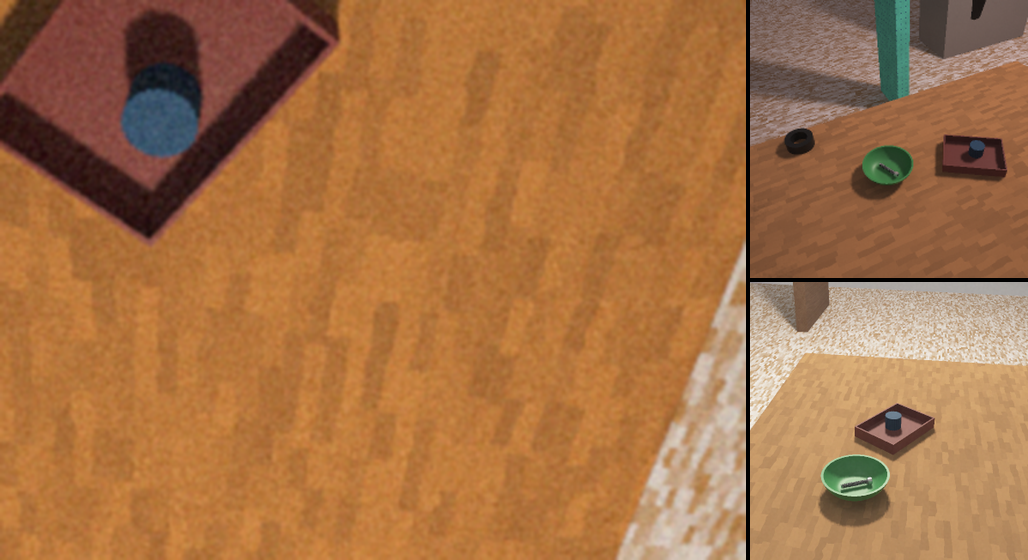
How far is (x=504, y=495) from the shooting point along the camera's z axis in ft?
1.62

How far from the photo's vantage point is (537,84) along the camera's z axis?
37.5 cm

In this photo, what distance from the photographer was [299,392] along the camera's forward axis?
45.2cm

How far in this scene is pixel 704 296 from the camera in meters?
0.43

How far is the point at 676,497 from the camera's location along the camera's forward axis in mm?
1713

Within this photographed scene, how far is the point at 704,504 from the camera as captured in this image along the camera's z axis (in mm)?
1723
